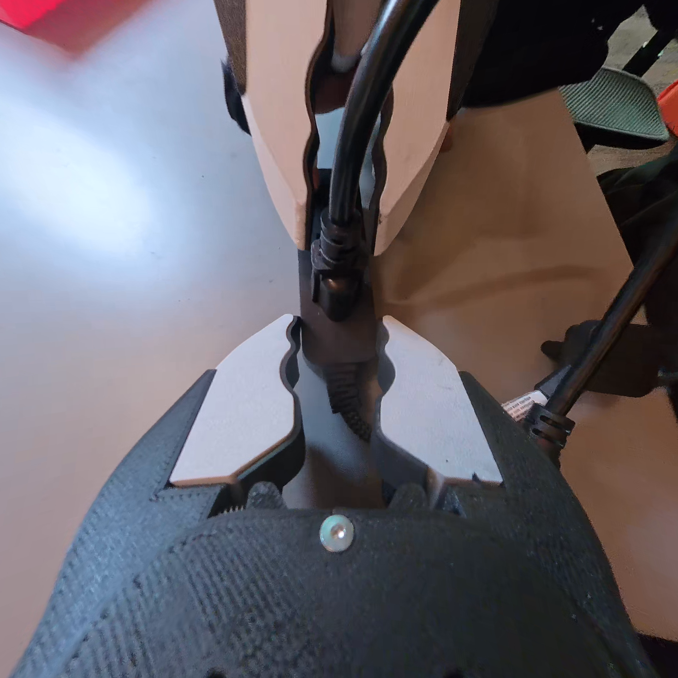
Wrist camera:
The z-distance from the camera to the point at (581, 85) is 30.6 cm.
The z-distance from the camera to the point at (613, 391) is 13.2 cm.
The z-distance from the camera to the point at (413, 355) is 10.1 cm.
